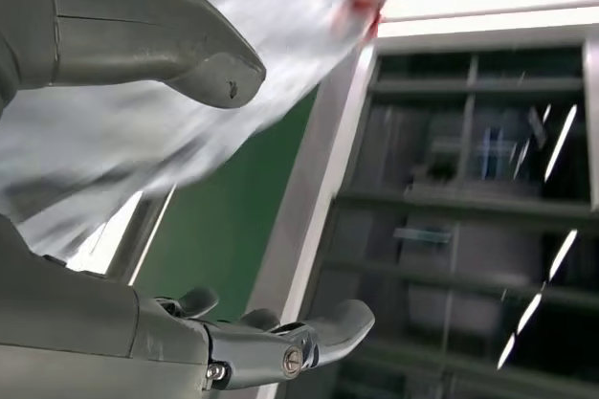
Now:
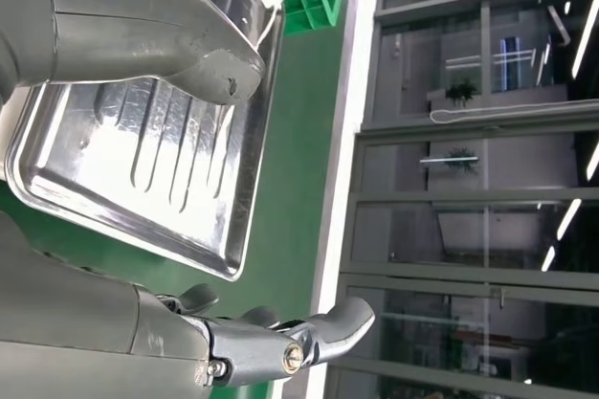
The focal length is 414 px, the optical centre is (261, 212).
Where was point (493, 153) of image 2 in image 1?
[463, 237]
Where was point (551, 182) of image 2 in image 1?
[516, 275]
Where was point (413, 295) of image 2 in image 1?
[368, 367]
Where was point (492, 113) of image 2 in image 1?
[468, 197]
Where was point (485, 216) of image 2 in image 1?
[448, 300]
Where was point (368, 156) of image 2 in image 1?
[342, 219]
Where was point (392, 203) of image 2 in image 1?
[361, 270]
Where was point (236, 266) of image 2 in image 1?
hidden
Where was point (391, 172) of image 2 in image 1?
[364, 239]
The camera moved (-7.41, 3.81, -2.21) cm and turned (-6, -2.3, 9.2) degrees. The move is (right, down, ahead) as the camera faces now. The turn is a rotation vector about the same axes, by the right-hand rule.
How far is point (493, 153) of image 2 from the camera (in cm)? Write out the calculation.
Same point in image 1: (463, 237)
Lens distortion: small
Without the rotation = (463, 237) rotated by (6, 2.3, -9.2) degrees = (483, 159)
Disparity in x = 483 - 493 = -10 px
Pixels from centre = 483 - 261 = 222 px
Depth = (focal length × move right - pixels from centre × move ahead) / disparity = (414 × (-7.41) - 222 × (-2.21)) / (-10) = (-3067.74 - (-490.62)) / (-10) = -2577.12 / (-10) = 257.7 cm
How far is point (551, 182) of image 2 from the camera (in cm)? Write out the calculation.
Same point in image 1: (516, 275)
Lens distortion: small
Without the rotation = (516, 275) rotated by (6, 2.3, -9.2) degrees = (542, 189)
Disparity in x = 542 - 551 = -9 px, too small to triangulate
Estimated depth ≈ 241.6 cm
